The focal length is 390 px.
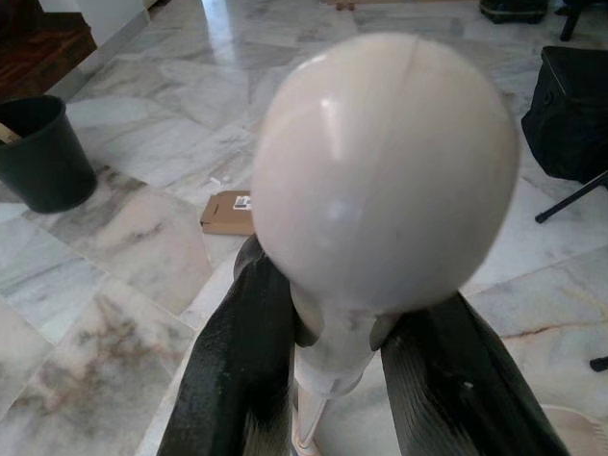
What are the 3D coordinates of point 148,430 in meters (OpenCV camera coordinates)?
(-0.310, 0.405, 0.786)

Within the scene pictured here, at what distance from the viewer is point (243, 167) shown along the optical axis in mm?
1337

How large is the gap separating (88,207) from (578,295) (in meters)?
1.401

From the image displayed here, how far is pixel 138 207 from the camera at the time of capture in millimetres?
1246

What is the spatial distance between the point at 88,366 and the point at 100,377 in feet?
0.155

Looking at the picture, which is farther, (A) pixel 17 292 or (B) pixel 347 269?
(A) pixel 17 292

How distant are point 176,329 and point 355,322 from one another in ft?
3.075

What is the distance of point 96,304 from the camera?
1000mm

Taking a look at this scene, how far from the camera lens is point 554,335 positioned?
84.9 cm

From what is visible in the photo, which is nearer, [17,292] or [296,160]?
[296,160]

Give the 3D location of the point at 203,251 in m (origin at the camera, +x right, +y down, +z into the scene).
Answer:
(-0.278, 0.065, 1.090)

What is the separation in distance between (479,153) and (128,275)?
3.656ft

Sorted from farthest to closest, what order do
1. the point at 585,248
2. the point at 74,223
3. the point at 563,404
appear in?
1. the point at 74,223
2. the point at 585,248
3. the point at 563,404

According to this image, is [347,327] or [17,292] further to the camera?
[17,292]

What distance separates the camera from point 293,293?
0.252 feet

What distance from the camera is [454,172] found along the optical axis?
0.225 feet

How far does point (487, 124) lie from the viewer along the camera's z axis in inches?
2.79

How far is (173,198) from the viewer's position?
1.257m

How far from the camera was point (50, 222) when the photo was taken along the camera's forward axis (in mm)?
1232

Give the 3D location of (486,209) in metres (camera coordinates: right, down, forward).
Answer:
(0.035, -0.004, 0.075)

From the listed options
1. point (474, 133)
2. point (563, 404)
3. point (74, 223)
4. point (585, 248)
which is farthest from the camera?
point (74, 223)

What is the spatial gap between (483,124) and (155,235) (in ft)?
3.873

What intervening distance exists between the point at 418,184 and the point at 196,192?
125.6 cm
